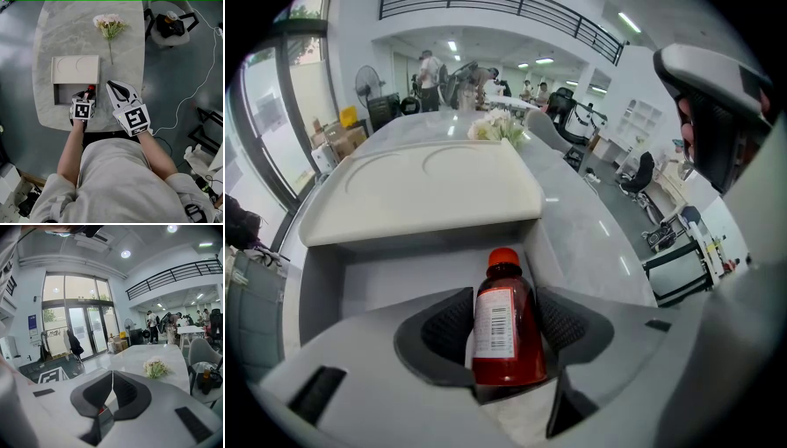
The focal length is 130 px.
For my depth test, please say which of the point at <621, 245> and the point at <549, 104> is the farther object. The point at <549, 104>.
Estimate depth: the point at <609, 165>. Roughly 268.1 cm.
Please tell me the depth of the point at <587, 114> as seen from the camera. Roughly 240.2 cm.
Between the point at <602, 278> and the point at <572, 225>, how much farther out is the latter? Roughly 4.9 cm.
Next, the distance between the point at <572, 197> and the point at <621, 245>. Roughly 13.7 cm.
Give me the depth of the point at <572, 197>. Roughly 25.6 cm.
